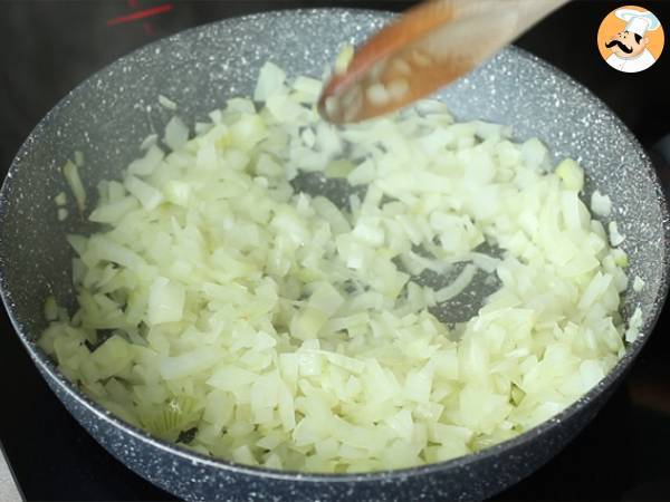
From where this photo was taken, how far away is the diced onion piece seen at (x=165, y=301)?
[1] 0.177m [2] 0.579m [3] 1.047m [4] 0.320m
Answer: 2
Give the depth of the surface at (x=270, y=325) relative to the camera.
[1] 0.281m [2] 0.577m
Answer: 2
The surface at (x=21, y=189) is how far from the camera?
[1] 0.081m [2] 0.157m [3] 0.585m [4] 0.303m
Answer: 3
